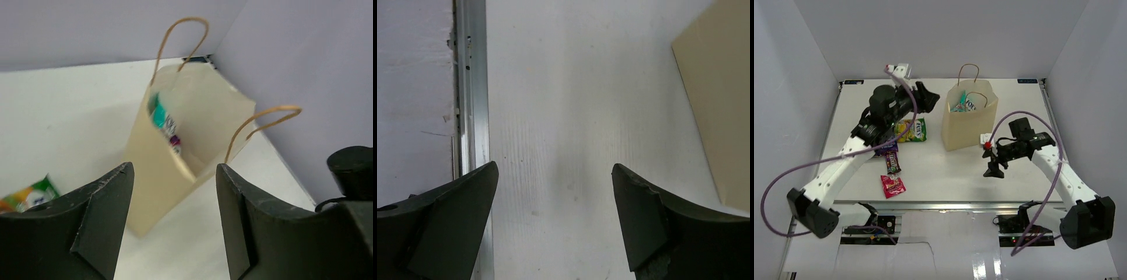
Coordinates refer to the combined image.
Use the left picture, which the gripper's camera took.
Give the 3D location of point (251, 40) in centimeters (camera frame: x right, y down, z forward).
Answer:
(23.3, -34.1, 76.2)

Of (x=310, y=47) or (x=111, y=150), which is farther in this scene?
(x=310, y=47)

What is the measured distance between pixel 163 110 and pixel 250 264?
333mm

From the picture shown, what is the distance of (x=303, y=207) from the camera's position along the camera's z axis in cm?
67.1

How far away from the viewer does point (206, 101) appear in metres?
0.433

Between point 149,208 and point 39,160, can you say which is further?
point 39,160

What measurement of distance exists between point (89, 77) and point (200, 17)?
0.374 m

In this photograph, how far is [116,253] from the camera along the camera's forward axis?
0.375 ft

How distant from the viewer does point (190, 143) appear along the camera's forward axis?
0.532 meters

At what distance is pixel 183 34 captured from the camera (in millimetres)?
726

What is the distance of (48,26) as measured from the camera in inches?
19.72

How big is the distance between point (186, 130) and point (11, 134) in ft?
1.185

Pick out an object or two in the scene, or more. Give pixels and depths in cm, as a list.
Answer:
- teal packet (158, 114): 38.6 cm
- green-yellow pack (29, 195): 39.5 cm
- bag (169, 158): 26.6 cm

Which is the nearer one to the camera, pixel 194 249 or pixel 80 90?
pixel 194 249

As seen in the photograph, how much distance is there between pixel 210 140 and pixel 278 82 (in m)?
0.402

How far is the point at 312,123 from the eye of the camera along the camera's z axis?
68.6 centimetres

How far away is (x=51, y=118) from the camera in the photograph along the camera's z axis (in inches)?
20.07

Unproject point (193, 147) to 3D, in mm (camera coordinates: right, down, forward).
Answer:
(26, 12, 532)
